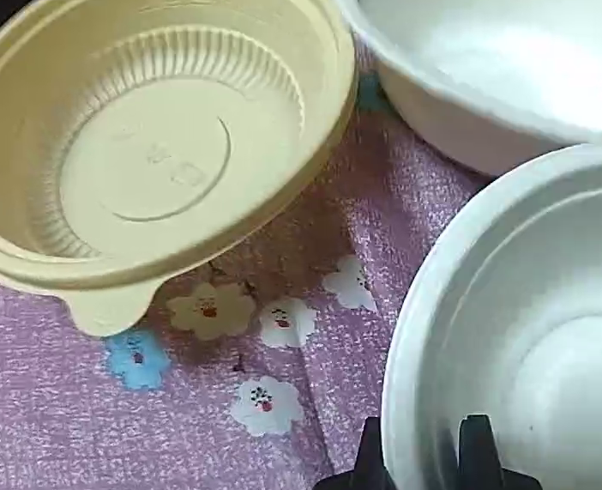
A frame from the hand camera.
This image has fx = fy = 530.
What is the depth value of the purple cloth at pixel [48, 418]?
0.144 meters.
